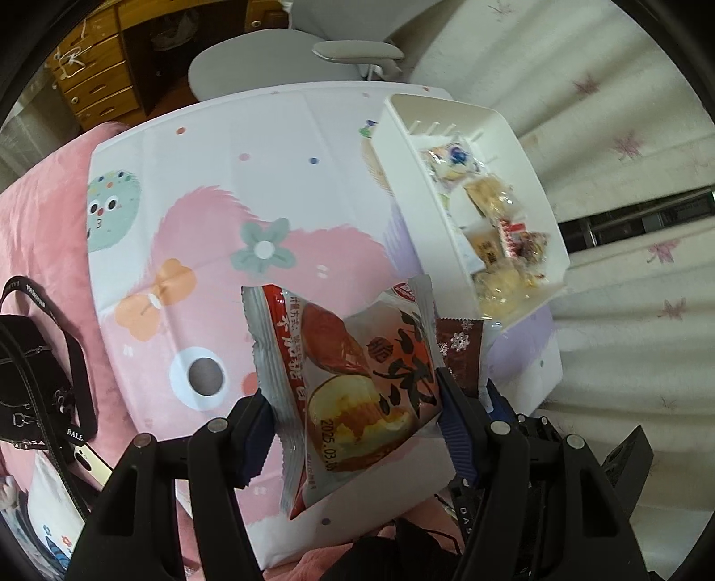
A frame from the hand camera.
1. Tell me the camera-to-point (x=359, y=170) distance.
0.341 m
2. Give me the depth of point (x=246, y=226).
0.286 m
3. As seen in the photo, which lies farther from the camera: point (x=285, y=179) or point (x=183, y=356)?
Point (x=285, y=179)
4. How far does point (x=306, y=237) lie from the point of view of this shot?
0.307 m
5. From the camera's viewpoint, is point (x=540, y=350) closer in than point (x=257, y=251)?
No
